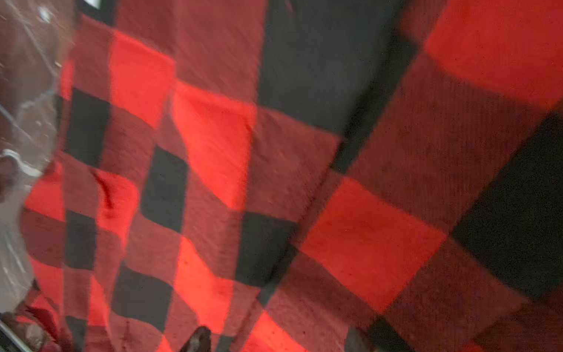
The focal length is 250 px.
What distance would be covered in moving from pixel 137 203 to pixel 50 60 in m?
0.141

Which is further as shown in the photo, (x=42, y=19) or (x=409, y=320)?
(x=42, y=19)

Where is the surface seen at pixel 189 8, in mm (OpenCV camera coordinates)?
(-31, -51, 86)

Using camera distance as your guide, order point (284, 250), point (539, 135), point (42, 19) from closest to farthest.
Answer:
point (539, 135) < point (284, 250) < point (42, 19)

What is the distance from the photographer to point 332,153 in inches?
3.47

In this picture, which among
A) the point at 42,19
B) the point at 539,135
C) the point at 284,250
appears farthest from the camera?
the point at 42,19

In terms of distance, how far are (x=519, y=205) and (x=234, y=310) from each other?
0.379 ft

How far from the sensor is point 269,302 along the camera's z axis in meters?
0.113

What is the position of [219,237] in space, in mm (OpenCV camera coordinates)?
(-28, 26, 110)

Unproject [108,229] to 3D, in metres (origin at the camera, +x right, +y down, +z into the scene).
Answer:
(-0.110, 0.032, 0.155)

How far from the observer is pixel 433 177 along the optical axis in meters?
0.084

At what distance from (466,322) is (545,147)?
56mm

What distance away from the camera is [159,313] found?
0.148 meters

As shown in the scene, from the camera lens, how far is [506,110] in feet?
0.245

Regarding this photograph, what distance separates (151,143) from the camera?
0.421 feet

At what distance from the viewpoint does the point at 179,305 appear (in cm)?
13.8

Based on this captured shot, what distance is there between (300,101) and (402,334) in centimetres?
8.8

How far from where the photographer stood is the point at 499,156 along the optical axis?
77mm

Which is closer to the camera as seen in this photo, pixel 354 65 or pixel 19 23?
pixel 354 65

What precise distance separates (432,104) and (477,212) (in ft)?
0.114

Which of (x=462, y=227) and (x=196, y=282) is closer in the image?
(x=462, y=227)

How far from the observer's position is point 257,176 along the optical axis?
9.6cm

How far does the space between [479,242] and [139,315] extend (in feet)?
0.603
